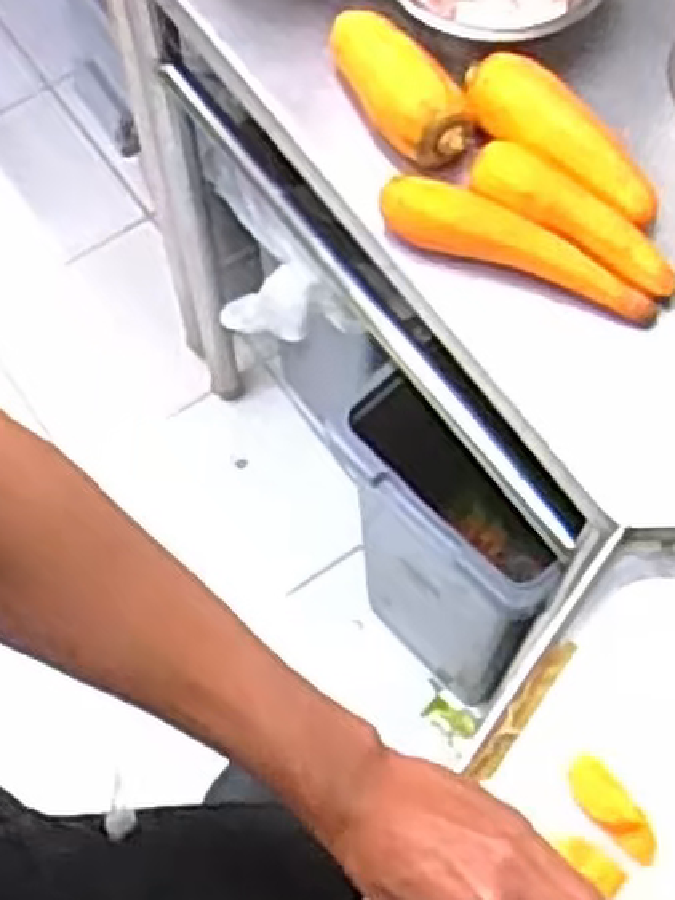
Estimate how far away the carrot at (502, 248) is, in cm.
78.1
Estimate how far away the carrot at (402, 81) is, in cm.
82.5
